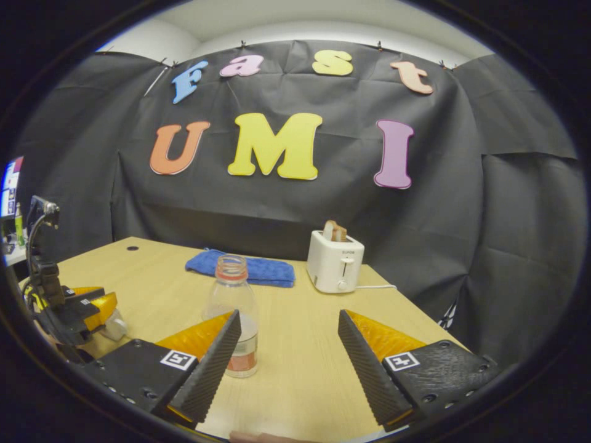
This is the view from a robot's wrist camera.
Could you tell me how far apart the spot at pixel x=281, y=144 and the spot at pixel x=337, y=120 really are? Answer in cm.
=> They're about 24.9cm apart.
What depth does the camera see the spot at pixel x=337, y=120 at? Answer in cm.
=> I'd estimate 67.0cm.
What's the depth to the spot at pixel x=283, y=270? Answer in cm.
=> Looks like 61.4cm.
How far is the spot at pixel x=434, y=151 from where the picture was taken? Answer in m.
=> The depth is 0.587m.
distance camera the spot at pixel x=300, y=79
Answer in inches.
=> It's about 26.3in away.
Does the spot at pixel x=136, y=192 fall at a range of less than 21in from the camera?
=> No
